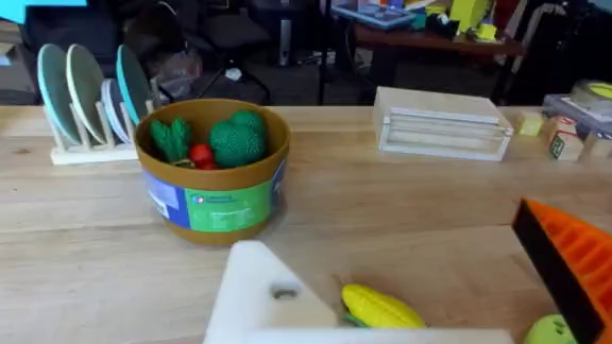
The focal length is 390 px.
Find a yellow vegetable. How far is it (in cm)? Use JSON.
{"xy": [376, 308], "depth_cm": 30.8}
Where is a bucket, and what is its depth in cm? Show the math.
Pixel: (216, 203)
Edges: (145, 172), (284, 172)
Size in the image = 284 - 145 = 139 px
Physical size ≈ 11.8 cm
Depth = focal length * physical size / size in the image = 390 * 11.8 / 139 = 33.1 cm
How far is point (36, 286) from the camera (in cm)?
32.2
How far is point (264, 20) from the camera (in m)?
3.012
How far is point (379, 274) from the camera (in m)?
0.373
